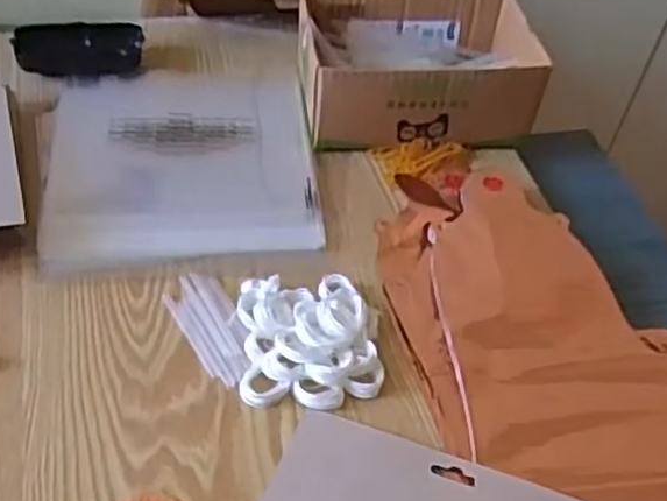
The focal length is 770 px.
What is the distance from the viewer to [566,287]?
1.772ft

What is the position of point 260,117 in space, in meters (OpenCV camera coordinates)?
(-0.064, -0.108, 0.676)

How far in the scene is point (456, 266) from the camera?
55.5 centimetres

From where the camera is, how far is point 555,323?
517mm

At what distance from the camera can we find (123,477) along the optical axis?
0.418 m

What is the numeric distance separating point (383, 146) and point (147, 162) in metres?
0.191

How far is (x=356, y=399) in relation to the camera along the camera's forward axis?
18.71 inches

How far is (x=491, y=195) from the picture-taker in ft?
1.976

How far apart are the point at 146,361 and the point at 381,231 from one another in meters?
0.198

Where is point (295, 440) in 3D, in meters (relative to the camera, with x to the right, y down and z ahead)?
(-0.023, 0.114, 0.447)

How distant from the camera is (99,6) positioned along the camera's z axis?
77.5 centimetres

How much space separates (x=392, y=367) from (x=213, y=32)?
43.0 cm

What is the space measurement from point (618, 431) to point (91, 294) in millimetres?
348

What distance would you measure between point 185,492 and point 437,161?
353mm

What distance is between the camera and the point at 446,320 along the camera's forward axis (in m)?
0.521

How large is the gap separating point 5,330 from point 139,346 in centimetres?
8.9

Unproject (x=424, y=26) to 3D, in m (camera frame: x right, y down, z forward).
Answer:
(0.077, -0.192, 0.737)

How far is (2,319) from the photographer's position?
494mm
